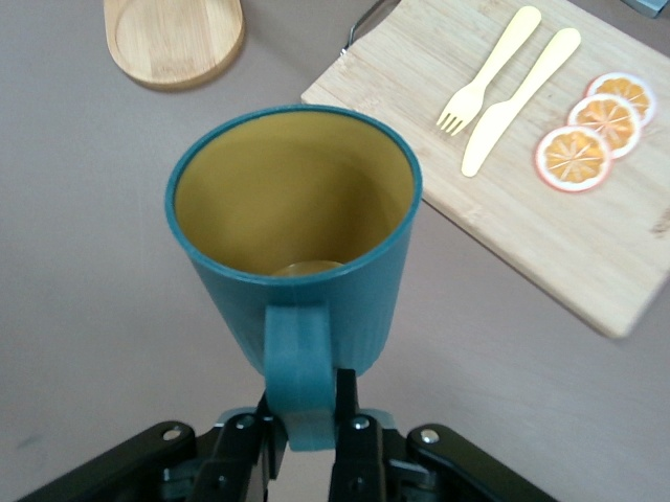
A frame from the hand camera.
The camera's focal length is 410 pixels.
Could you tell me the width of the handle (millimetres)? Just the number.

18

